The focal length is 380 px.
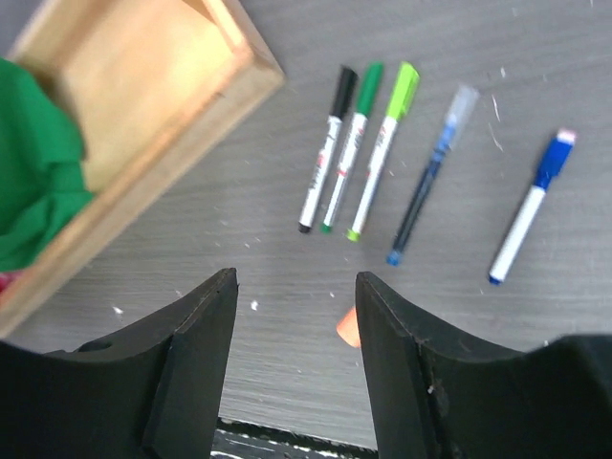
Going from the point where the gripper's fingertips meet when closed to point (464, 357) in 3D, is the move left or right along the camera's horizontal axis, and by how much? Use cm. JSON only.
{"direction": "right", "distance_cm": 3.0}

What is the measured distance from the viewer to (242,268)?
1.184 feet

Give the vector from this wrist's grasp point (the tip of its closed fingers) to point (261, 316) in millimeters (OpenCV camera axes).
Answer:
(-35, 60, 204)

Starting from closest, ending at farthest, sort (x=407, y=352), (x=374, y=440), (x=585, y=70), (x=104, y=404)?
1. (x=104, y=404)
2. (x=407, y=352)
3. (x=585, y=70)
4. (x=374, y=440)

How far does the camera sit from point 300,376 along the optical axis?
1.107 feet

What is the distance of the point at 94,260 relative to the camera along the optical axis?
0.453 meters

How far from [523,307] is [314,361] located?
17.2 centimetres

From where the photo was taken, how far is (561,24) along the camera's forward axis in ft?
0.813

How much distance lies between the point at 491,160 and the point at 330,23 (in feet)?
0.576

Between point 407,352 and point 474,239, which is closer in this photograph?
point 407,352

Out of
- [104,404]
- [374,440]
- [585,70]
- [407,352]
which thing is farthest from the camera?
[374,440]

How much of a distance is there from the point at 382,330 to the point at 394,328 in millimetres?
14

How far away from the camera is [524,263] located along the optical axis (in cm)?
26.0

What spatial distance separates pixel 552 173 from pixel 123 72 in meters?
0.426

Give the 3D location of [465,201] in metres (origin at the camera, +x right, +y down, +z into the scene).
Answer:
(0.121, -0.024, 0.275)

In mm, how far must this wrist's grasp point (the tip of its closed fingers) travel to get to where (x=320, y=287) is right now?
181

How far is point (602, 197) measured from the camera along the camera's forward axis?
240 millimetres

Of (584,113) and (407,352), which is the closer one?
(407,352)

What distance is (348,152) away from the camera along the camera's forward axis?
0.304 meters

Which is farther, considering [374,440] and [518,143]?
[374,440]

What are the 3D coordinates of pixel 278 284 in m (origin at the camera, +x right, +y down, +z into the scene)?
(-0.020, 0.046, 0.345)

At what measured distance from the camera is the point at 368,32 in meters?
0.304

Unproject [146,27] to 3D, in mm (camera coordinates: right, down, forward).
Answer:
(-166, -222, 400)

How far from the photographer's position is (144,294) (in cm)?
41.8

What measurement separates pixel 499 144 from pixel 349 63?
0.446ft

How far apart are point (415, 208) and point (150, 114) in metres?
0.295

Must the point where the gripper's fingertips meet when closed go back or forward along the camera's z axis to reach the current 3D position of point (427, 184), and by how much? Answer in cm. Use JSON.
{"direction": "forward", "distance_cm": 13.0}
